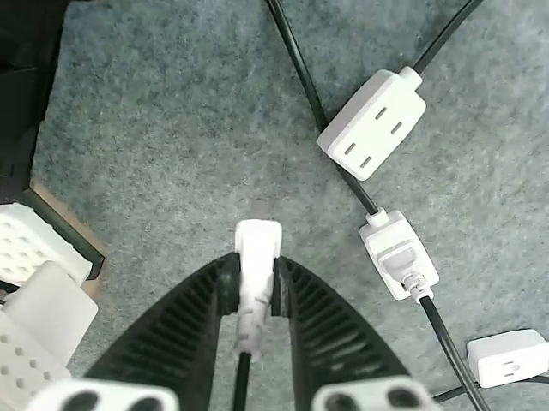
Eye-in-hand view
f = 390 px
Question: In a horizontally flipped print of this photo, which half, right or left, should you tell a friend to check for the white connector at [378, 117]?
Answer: left

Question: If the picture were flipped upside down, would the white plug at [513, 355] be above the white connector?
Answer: yes

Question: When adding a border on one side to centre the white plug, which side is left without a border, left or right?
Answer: left

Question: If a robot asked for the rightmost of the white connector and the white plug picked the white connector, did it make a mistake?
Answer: yes

